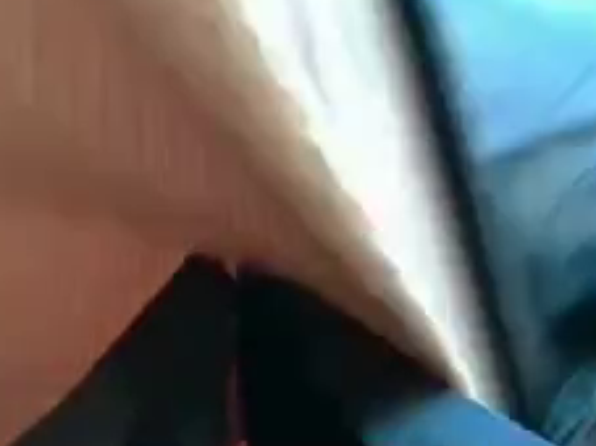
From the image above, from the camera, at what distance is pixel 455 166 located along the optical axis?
51.8cm

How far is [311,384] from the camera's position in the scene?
0.240 ft

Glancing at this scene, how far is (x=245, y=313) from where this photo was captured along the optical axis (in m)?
0.09

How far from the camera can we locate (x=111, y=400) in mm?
68

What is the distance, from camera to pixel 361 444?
0.06 m

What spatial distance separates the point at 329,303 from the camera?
0.300ft

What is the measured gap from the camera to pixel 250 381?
9.3 cm

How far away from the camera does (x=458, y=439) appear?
65 mm
